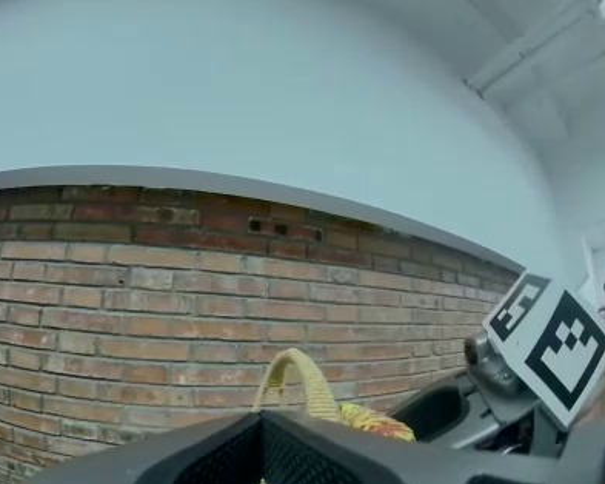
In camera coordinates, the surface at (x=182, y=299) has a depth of 0.509 metres.
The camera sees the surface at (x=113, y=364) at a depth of 0.387 metres.
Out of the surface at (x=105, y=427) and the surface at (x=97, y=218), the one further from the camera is the surface at (x=97, y=218).
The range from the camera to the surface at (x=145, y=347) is 0.435 metres.
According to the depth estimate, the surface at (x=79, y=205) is 0.466 metres from the camera.
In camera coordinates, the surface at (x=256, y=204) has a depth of 0.671 metres.
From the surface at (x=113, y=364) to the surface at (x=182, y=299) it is 0.242 metres.
